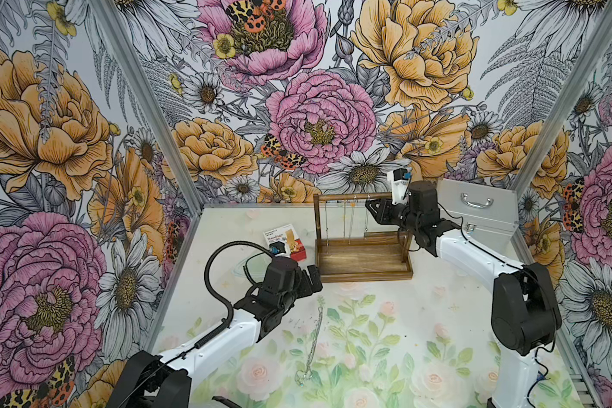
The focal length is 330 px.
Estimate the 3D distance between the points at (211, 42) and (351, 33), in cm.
36.0
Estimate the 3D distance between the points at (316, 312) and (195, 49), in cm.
78.4
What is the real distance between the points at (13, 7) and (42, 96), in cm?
14.1
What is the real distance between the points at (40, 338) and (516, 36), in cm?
125.3
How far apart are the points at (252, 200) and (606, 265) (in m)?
1.125
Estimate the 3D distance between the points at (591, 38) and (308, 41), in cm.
71.8
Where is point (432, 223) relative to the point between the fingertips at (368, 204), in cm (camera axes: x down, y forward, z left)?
5.9, -19.4, -12.7
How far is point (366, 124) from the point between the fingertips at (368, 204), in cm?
27.8
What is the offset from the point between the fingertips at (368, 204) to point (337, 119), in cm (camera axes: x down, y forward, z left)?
-26.9, 8.0, 8.6
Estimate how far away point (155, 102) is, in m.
0.955
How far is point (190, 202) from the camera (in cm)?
122.8
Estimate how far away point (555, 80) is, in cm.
92.4
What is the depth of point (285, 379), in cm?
84.1
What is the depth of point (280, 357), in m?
0.879
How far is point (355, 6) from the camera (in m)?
0.791
